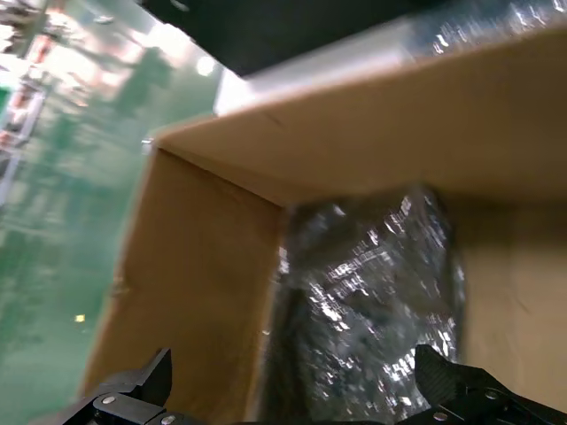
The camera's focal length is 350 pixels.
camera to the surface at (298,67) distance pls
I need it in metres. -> 0.429 metres
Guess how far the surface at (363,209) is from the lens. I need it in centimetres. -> 29.3 centimetres
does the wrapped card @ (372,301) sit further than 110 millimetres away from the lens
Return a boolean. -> True
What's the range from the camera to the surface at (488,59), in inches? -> 4.7 inches
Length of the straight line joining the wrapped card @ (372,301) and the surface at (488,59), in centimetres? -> 19.4 centimetres
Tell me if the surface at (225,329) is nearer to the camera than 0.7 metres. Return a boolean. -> True
